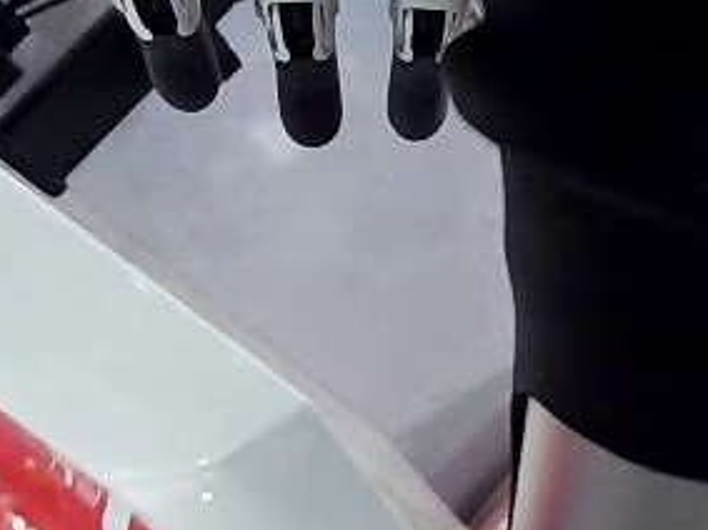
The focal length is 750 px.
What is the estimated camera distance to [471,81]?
5.9 centimetres

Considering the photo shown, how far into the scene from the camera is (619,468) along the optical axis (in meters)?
0.07

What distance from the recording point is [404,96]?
201 mm

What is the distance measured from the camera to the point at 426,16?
180 mm

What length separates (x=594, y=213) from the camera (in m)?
0.06

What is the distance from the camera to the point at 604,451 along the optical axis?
0.07 meters

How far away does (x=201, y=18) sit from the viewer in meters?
0.18

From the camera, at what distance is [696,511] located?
0.07m
